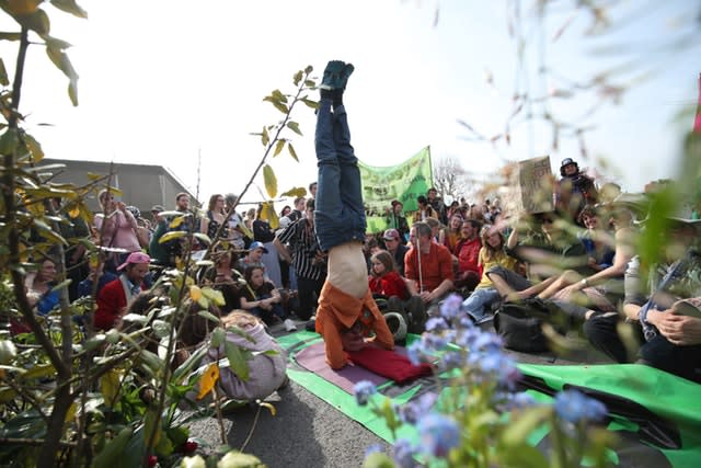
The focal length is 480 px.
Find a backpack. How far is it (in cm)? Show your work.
Position in the image: (527, 324)
Edges: (494, 328), (565, 319)
Apparent span = sqrt((565 - 494)^2 + (328 - 319)^2) = 72 px
Actual span ≈ 43.0 cm
Depth = focal length * actual span / apparent span = 480 * 43.0 / 72 = 286.7 cm
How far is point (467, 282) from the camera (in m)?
4.312
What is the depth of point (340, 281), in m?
2.763
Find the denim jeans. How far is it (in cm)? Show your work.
Position in the image: (336, 181)
Edges: (330, 100), (342, 243)
Apparent span = sqrt((342 - 330)^2 + (243 - 100)^2) = 144 px
Actual span ≈ 80.7 cm
Depth = focal length * actual span / apparent span = 480 * 80.7 / 144 = 269.0 cm
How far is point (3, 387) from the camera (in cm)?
119.0
